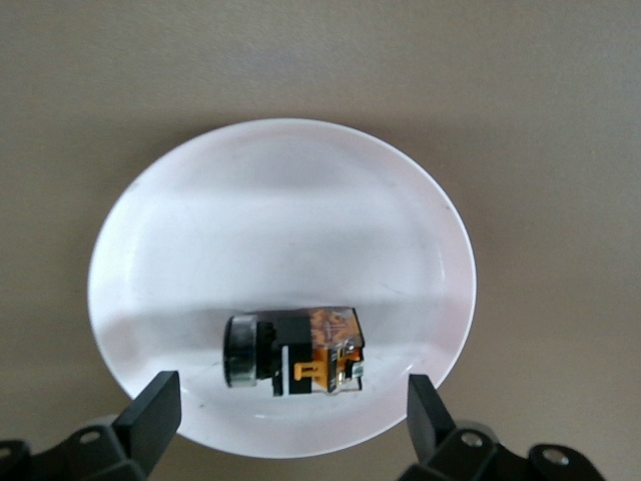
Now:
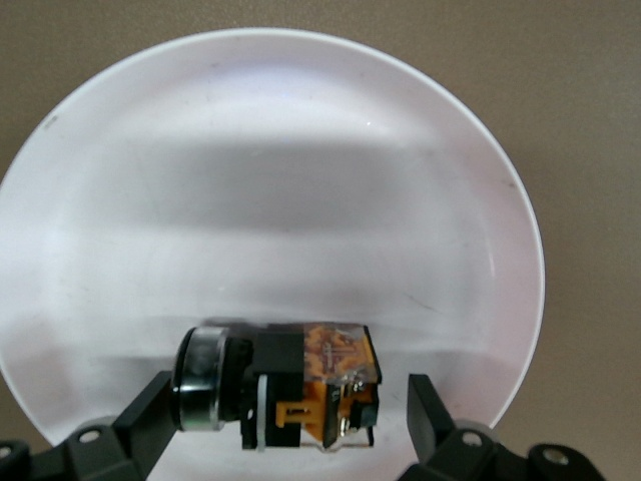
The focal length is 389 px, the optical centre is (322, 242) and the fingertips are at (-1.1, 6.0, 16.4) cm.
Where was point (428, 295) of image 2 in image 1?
[397, 283]
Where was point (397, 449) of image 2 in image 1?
[380, 393]
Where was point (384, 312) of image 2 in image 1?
[366, 295]
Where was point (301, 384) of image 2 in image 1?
[310, 350]
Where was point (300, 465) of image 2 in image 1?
[313, 405]
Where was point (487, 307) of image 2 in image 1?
[439, 289]
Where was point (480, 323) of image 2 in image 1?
[435, 300]
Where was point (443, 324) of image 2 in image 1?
[409, 302]
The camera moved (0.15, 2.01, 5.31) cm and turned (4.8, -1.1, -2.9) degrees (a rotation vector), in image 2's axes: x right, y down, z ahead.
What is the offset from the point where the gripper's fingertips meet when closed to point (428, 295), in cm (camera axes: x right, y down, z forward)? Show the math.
Match in image 1: (397, 283)
Lens distortion: small
Without the rotation = (397, 283) rotated by (-4.8, 1.1, 2.9) degrees = (403, 321)
Parallax in y = 321 − 295 = 26 px
Pixels from centre = 321 − 242 = 79 px
Depth = (focal length × move down − pixels from centre × move ahead) ÷ parallax = (389 × 2.01 − 79 × 5.31) ÷ 26 = (781.89 − 419.49) ÷ 26 = 362.4 ÷ 26 = 13.9 cm
Right of the camera = (x − centre x) × depth ÷ focal length = (428 − 322) × 13.9 ÷ 389 = 3.8 cm
Down from the camera = (y − centre y) × depth ÷ focal length = (295 − 242) × 13.9 ÷ 389 = 1.9 cm
From the fingertips = (right, down, depth) − fingertips = (3.8, 1.9, 13.9) − (-1.1, 6.0, 16.4) = (4.9, -4.1, -2.5) cm
Between the fingers? no
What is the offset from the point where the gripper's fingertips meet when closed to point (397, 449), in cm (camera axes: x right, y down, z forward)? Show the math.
Match in image 1: (380, 393)
Lens distortion: small
Without the rotation = (380, 393) rotated by (-4.8, 1.1, 2.9) degrees = (381, 435)
Parallax in x = 381 − 397 = -16 px
Pixels from centre = 381 − 322 = 59 px
Depth = (focal length × move right − pixels from centre × move ahead) ÷ parallax = (389 × 0.15 − 59 × 5.31) ÷ (-16) = (58.35 − 313.29) ÷ (-16) = -254.94 ÷ (-16) = 15.9 cm
Right of the camera = (x − centre x) × depth ÷ focal length = (397 − 322) × 15.9 ÷ 389 = 3.1 cm
Down from the camera = (y − centre y) × depth ÷ focal length = (449 − 242) × 15.9 ÷ 389 = 8.5 cm
From the fingertips = (right, down, depth) − fingertips = (3.1, 8.5, 15.9) − (-1.1, 6.0, 16.4) = (4.2, 2.5, -0.5) cm
Between the fingers? no
